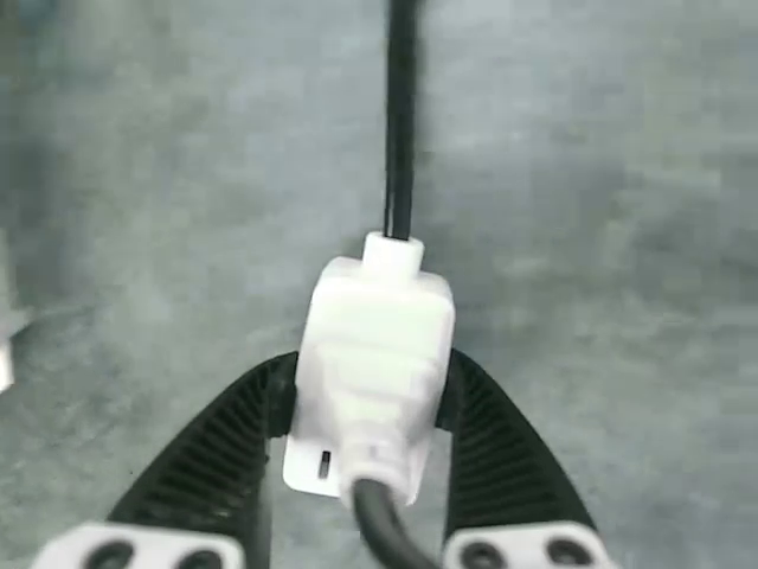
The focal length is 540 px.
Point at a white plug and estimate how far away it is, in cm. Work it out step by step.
Position in the image: (377, 338)
Edges: (298, 357), (443, 384)
Apparent size = √((443 − 298)² + (384 − 357)²) = 147 px
Actual size ≈ 3.2 cm
Distance = focal length × actual size ÷ apparent size = 540 × 3.2 ÷ 147 = 11.8 cm
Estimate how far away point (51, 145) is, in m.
0.130
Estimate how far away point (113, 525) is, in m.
0.075
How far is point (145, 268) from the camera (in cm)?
13.5
